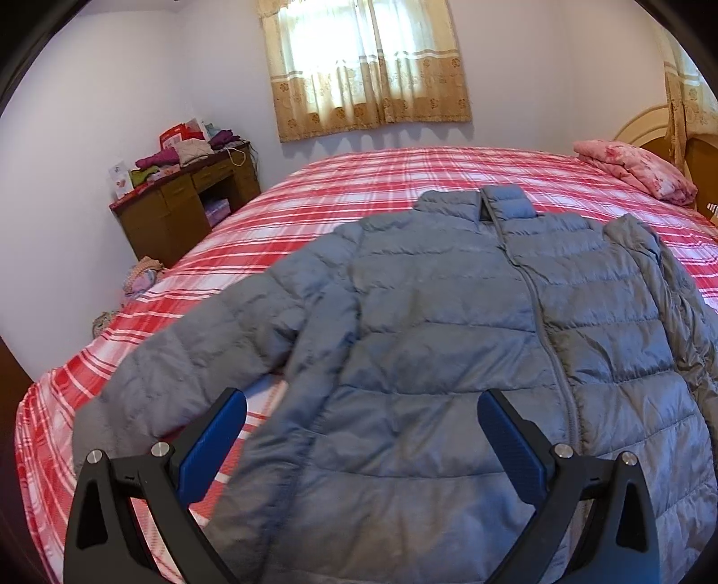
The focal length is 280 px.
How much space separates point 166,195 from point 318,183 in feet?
3.574

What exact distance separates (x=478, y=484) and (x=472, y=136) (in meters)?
2.122

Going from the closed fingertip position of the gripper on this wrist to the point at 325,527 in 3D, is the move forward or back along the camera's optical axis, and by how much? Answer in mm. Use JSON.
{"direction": "back", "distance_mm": 24}

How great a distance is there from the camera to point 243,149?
5.822 ft

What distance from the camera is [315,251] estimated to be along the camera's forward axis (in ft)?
1.103

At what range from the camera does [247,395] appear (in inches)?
8.10

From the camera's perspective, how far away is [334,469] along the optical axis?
0.435 feet

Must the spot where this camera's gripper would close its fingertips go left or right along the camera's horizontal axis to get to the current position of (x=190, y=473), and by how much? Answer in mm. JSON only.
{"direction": "left", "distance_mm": 50}

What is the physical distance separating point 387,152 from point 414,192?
2.199ft

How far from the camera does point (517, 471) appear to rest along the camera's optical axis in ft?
0.221

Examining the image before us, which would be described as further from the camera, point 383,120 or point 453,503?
point 383,120

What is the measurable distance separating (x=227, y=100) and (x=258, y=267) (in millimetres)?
2299

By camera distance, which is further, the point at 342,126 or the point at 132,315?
the point at 342,126

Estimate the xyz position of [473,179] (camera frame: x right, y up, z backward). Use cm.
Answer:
(27.2, 31.8, -58.0)

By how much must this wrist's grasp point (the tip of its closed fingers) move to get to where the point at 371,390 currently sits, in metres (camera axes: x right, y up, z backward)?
(0.006, -0.016, -0.036)

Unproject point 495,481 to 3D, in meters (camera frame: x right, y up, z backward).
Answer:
(0.070, -0.091, -0.111)

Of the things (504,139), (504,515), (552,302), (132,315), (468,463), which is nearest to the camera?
(504,515)

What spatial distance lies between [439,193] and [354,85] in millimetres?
1749

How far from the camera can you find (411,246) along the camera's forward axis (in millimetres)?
299

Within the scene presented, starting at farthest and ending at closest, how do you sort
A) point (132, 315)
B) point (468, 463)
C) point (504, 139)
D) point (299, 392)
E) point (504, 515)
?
point (504, 139), point (132, 315), point (299, 392), point (468, 463), point (504, 515)

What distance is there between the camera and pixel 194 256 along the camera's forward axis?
485 millimetres

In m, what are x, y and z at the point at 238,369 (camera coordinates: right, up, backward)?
(-0.102, -0.050, -0.208)

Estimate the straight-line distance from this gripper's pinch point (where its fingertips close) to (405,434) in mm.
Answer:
47

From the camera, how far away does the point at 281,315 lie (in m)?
0.235

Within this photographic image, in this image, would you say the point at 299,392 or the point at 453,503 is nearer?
the point at 453,503

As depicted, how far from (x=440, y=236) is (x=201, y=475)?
12.33 inches

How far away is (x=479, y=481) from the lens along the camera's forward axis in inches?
4.49
